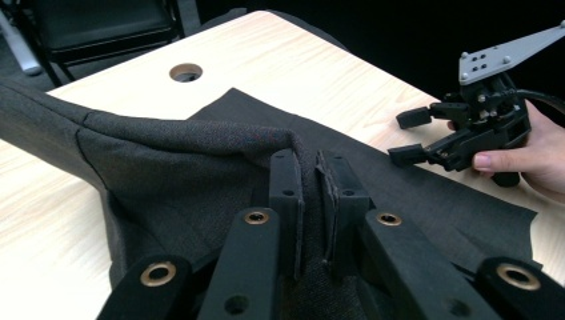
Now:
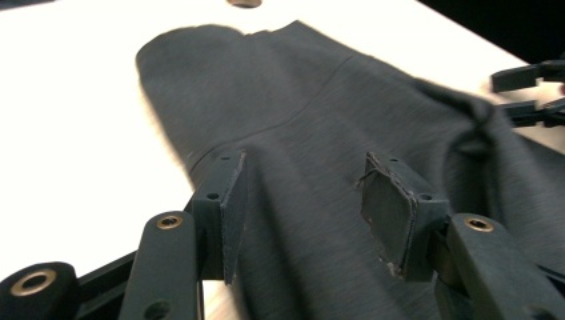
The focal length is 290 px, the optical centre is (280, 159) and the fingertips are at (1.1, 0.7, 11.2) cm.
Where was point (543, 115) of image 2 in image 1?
[426, 156]
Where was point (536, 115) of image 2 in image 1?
[421, 156]
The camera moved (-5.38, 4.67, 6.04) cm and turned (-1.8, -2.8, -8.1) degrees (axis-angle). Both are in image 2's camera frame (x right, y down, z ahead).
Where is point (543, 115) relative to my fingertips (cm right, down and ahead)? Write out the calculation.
Match in image 1: (426, 156)
Lens distortion: small
With the camera's turn undone = (426, 156) rotated by (1.8, 2.8, 8.1) degrees = (444, 169)
Disparity in x = 444 - 543 = -99 px
Pixels from centre = 444 - 280 = 164 px
Depth = (focal length * move right - pixels from centre * move ahead) / disparity = (290 * (-5.38) - 164 * 6.04) / (-99) = (-1560.2 - 990.56) / (-99) = -2550.76 / (-99) = 25.8 cm
Right of the camera ≈ 23.6 cm
Down from the camera ≈ -4.0 cm
From the fingertips = (right, down, depth) - fingertips = (23.6, -4.0, 25.8) - (1.1, 0.7, 11.2) = (22.5, -4.7, 14.6) cm
Would the fingertips close on that exact spot? no
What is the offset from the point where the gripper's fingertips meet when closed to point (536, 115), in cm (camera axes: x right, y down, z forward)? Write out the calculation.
Match in image 1: (421, 156)
Lens distortion: small
With the camera's turn undone = (421, 156) rotated by (1.8, 2.8, 8.1) degrees = (439, 168)
Disparity in x = 439 - 536 = -97 px
Pixels from centre = 439 - 280 = 159 px
Depth = (focal length * move right - pixels from centre * move ahead) / disparity = (290 * (-5.38) - 159 * 6.04) / (-97) = (-1560.2 - 960.36) / (-97) = -2520.56 / (-97) = 26.0 cm
Right of the camera ≈ 23.2 cm
Down from the camera ≈ -4.0 cm
From the fingertips = (right, down, depth) - fingertips = (23.2, -4.0, 26.0) - (1.1, 0.7, 11.2) = (22.1, -4.7, 14.8) cm
Would the fingertips close on that exact spot? no
